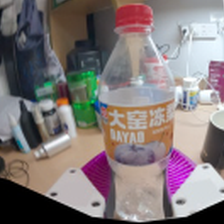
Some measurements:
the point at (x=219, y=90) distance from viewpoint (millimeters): 465
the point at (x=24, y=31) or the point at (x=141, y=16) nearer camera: point at (x=141, y=16)
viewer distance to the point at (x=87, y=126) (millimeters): 486
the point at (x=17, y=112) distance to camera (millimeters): 389
